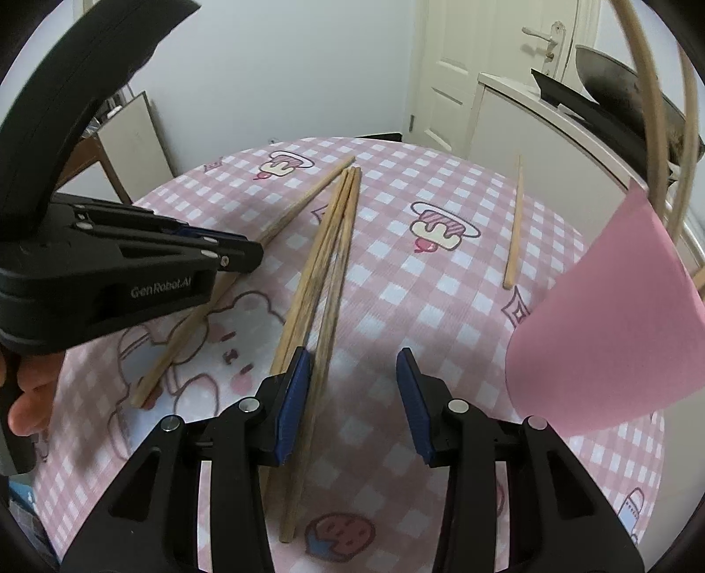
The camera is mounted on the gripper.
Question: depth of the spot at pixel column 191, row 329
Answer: 5.3 inches

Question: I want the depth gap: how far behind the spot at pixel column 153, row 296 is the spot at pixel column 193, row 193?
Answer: 5.7 inches

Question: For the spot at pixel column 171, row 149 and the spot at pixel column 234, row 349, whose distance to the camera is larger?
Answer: the spot at pixel column 171, row 149

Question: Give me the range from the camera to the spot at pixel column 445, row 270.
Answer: 6.3 inches

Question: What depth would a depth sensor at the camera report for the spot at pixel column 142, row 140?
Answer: 30.1 inches

